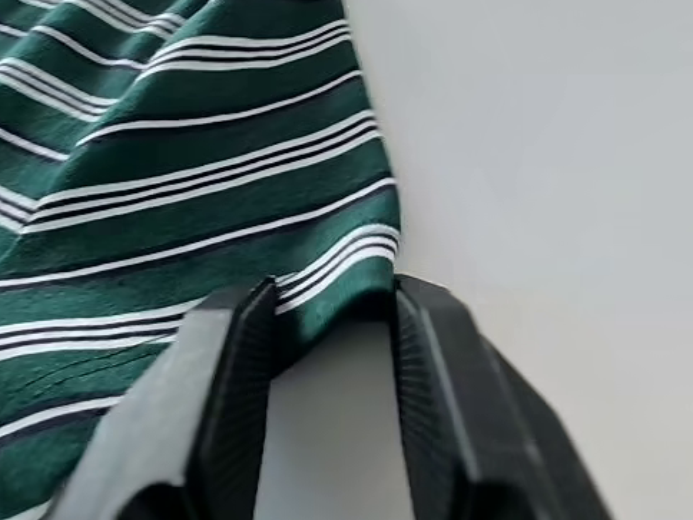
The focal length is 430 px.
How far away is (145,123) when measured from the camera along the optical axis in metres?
0.117

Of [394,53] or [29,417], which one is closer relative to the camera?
[29,417]

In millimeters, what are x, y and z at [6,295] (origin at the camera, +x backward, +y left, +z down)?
(-102, 81, 9)

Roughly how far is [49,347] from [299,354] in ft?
0.184

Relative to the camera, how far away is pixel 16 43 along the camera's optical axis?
15.2 cm

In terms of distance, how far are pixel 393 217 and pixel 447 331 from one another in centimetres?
4.4

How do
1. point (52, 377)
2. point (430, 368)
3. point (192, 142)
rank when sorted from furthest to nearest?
point (192, 142), point (52, 377), point (430, 368)

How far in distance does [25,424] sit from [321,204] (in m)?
0.080

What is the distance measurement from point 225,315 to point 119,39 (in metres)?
0.131

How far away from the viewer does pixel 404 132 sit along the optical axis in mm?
126

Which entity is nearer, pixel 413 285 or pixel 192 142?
pixel 413 285

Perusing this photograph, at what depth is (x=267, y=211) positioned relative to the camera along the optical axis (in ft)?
0.374

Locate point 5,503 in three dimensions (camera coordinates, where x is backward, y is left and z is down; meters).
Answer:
(-0.079, 0.063, 0.045)

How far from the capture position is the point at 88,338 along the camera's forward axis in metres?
0.098

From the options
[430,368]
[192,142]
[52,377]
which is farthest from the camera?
[192,142]

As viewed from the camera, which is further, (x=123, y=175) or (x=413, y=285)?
(x=123, y=175)

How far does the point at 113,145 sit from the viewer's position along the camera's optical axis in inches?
4.53

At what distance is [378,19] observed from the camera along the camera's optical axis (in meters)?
0.148

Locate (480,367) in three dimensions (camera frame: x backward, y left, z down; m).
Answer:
(-0.064, -0.020, 0.016)

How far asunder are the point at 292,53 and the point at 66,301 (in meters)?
0.095

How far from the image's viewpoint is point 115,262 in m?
0.106

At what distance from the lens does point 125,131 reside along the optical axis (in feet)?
0.381
